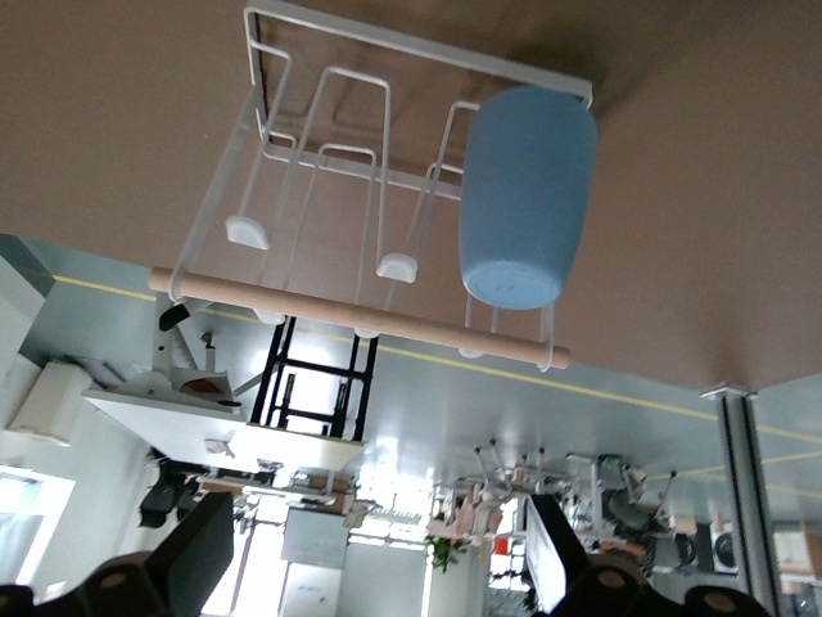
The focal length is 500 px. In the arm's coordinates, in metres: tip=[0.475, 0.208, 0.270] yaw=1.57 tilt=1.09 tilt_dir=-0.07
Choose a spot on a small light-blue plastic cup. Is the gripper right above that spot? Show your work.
Small light-blue plastic cup: pixel (527, 193)
Spot straight below the gripper: above the image
Gap right in the image ≈ 0.048 m
Gap up in the image ≈ -0.034 m
Image right, in the arm's axes = (cos(yaw), sin(yaw)) = (cos(1.57), sin(1.57)) = (0.001, 1.000)
Image up, in the arm's axes = (-sin(yaw), cos(yaw)) = (-1.000, 0.001)
Move = gap right × image right + gap up × image up = 0.048 × (0.001, 1.000) + (-0.034) × (-1.000, 0.001) = (0.034, 0.048) m
New position = tip + move = (0.475, 0.208) + (0.034, 0.048) = (0.509, 0.256) m
Length of the move = √(0.034² + 0.048²) = 0.059 m
Lined up (within 0.02 m)? 0.059 ≥ 0.02, so no
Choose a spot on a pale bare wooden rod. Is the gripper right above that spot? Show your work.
Pale bare wooden rod: pixel (348, 316)
Spot straight below the gripper: above the image
Gap right in the image ≈ -0.042 m
Gap up in the image ≈ -0.094 m
Image right, in the arm's axes = (cos(yaw), sin(yaw)) = (cos(1.57), sin(1.57)) = (0.001, 1.000)
Image up, in the arm's axes = (-sin(yaw), cos(yaw)) = (-1.000, 0.001)
Move = gap right × image right + gap up × image up = -0.042 × (0.001, 1.000) + (-0.094) × (-1.000, 0.001) = (0.094, -0.042) m
New position = tip + move = (0.475, 0.208) + (0.094, -0.042) = (0.569, 0.166) m
Length of the move = √(0.094² + (-0.042)²) = 0.103 m
Lined up (within 0.02 m)? 0.103 ≥ 0.02, so no
